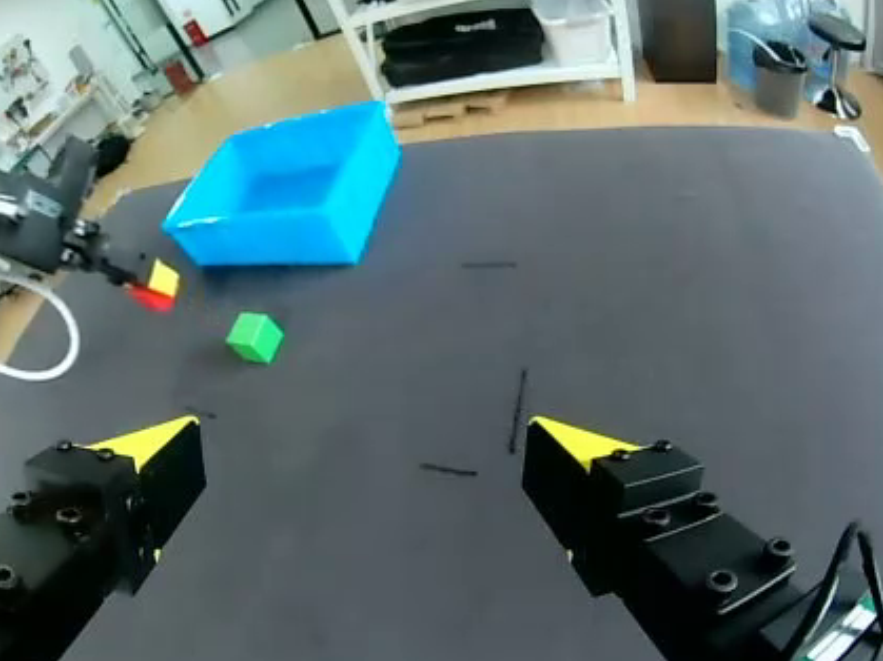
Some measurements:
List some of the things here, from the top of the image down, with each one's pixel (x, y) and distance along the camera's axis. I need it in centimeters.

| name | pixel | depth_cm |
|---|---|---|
| black bag | [435, 49] | 175.4 |
| white metal shelf | [548, 72] | 158.8 |
| white desk | [87, 114] | 365.2 |
| black bag | [112, 150] | 341.1 |
| blue plastic bin | [308, 190] | 51.5 |
| green cube | [256, 337] | 35.4 |

